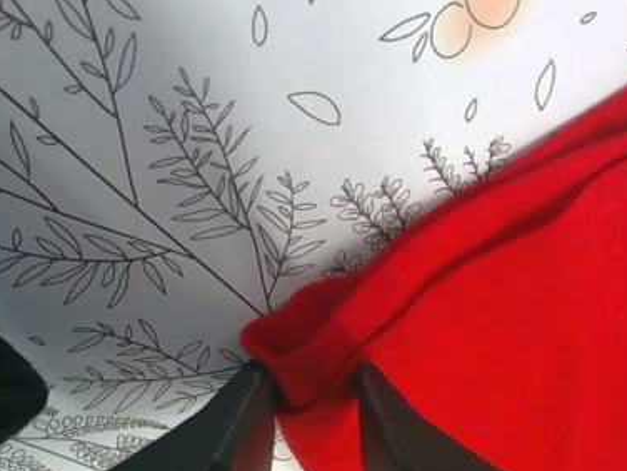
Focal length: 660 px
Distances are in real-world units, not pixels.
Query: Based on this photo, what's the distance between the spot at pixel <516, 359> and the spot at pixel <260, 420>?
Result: 3.7 in
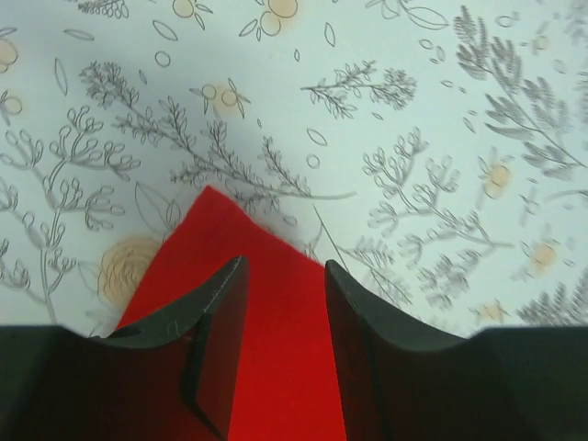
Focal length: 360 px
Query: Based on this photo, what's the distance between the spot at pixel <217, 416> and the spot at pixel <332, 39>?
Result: 6.1 in
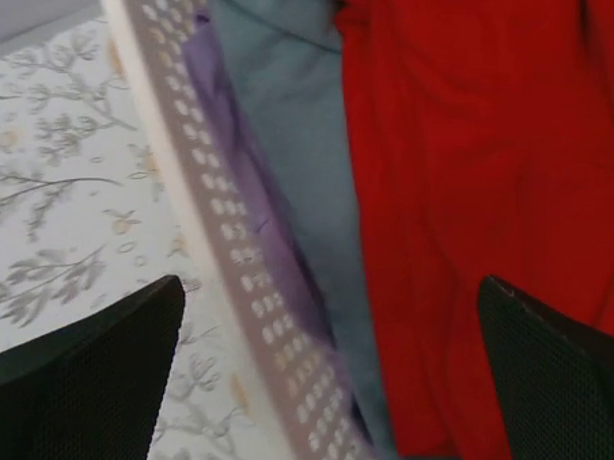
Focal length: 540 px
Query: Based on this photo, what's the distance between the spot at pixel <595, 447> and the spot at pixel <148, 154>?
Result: 10.8 in
